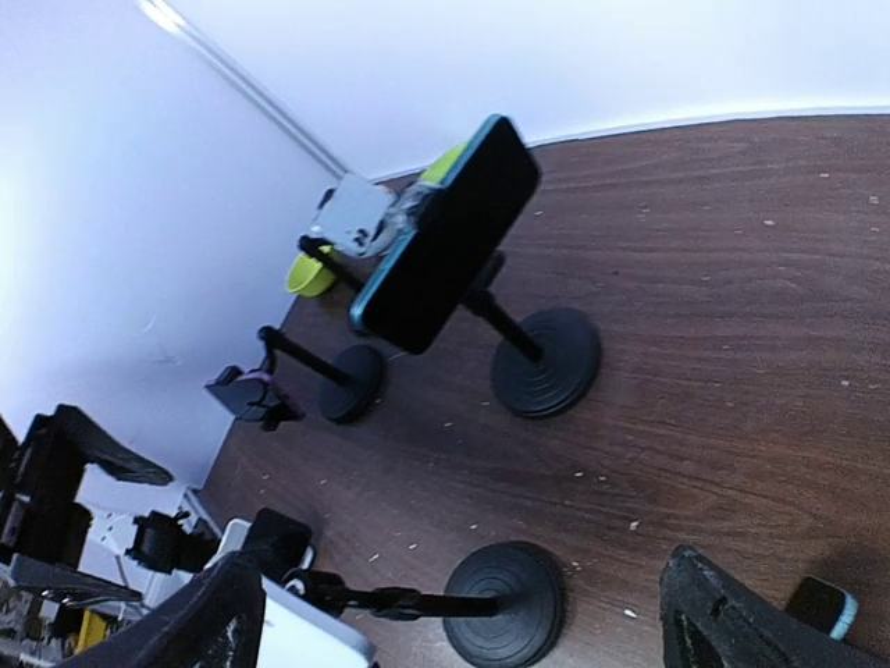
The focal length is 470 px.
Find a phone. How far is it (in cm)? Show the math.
Location: (409, 298)
Endpoints: (381, 337), (520, 142)
Size in the image = √((520 - 381)² + (337 - 142)²) = 239 px
Real size ≈ 14.2 cm
Distance = focal length · real size / size in the image = 470 · 14.2 / 239 = 27.9 cm
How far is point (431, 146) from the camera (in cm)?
80.1
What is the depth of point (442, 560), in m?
0.404
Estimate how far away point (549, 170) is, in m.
0.600
